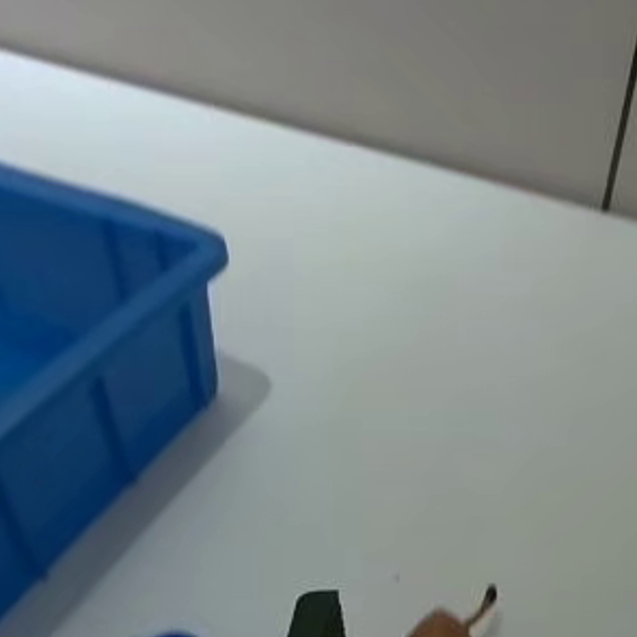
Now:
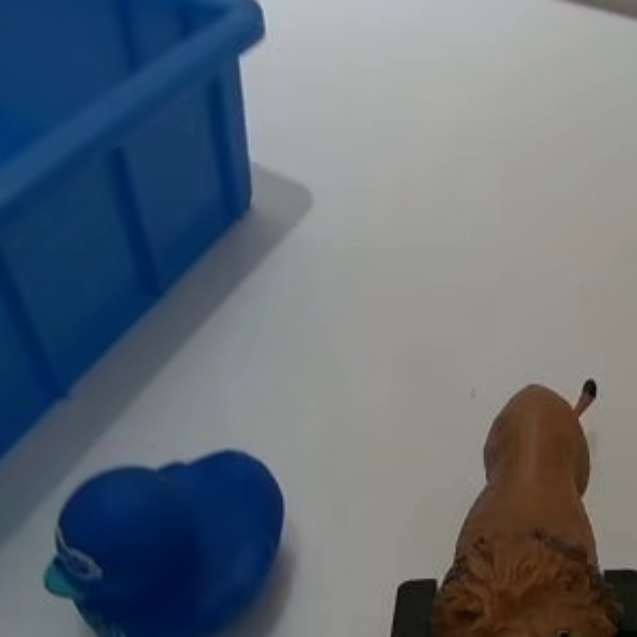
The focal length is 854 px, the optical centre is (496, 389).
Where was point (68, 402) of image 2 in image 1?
[47, 580]
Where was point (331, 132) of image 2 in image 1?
[292, 320]
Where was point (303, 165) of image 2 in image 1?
[265, 352]
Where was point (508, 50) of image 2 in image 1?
[454, 238]
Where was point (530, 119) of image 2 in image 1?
[467, 304]
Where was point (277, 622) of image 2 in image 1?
out of view
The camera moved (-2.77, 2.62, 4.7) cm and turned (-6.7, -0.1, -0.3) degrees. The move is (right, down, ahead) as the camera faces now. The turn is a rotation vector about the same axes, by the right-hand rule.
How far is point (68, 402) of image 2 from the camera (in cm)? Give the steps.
In image 1: (47, 580)
Lens distortion: small
Without the rotation = (47, 580) rotated by (6.7, 0.1, 0.3) degrees = (57, 475)
Shift in y = 475 − 402 = 73 px
Pixels from centre = 475 − 389 = 86 px
Depth = (focal length × move down − pixels from centre × move ahead) ÷ shift = (854 × 2.62 − 86 × 4.7) ÷ 73 = (2237.48 − 404.2) ÷ 73 = 1833.28 ÷ 73 = 25.1 cm
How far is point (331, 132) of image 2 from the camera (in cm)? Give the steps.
In image 1: (292, 320)
Lens distortion: small
Without the rotation = (292, 320) rotated by (6.7, 0.1, 0.3) degrees = (291, 217)
Shift in y = 217 − 132 = 85 px
Pixels from centre = 217 − 389 = -172 px
Depth = (focal length × move down − pixels from centre × move ahead) ÷ shift = (854 × 2.62 − (-172) × 4.7) ÷ 85 = (2237.48 − (-808.4)) ÷ 85 = 3045.88 ÷ 85 = 35.8 cm
